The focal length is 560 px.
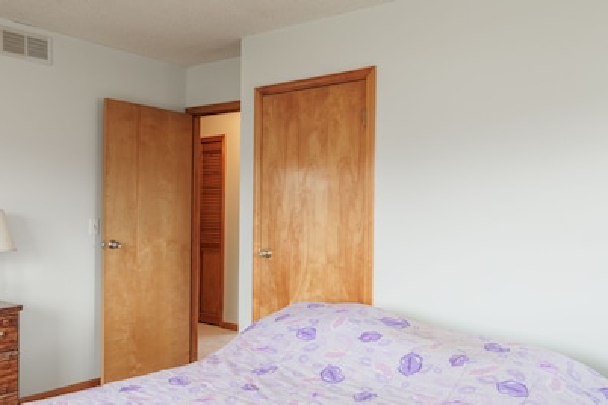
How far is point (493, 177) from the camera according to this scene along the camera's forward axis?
2.77m

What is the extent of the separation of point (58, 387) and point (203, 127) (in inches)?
130

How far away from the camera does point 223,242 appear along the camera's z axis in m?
5.96

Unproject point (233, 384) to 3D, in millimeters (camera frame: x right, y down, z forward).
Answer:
(-278, 718, 2159)

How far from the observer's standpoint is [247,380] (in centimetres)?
222

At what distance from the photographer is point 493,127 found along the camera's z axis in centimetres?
278

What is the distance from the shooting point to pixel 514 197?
2.70 meters

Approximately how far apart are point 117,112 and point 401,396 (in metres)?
2.79

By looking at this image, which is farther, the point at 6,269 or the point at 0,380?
the point at 6,269

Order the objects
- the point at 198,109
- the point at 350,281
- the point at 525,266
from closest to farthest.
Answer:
the point at 525,266
the point at 350,281
the point at 198,109

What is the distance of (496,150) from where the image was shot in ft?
9.07

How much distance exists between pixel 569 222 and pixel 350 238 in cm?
115

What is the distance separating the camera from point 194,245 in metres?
4.45

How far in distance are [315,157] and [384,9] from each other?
919 millimetres

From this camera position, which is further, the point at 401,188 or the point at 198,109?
the point at 198,109

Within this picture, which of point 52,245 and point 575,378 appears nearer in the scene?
point 575,378

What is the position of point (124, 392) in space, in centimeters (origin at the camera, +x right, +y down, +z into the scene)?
(-65, 69, 198)

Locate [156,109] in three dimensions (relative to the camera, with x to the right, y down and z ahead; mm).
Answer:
(-1110, -697, 4128)

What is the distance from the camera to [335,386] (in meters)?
2.21

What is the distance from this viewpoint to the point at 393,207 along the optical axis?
3.07m

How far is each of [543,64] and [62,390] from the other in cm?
346

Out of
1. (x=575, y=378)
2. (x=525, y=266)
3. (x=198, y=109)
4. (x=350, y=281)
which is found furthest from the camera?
(x=198, y=109)

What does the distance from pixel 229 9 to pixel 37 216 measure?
181cm
